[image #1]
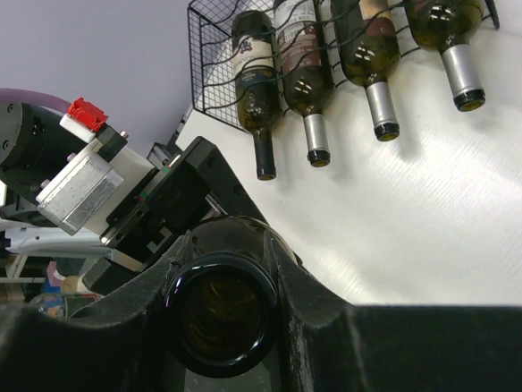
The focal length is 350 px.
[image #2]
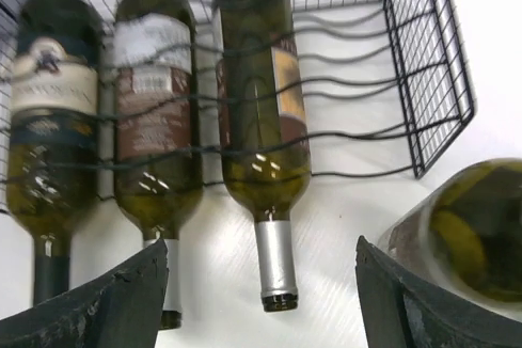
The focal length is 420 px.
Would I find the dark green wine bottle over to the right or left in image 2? Left
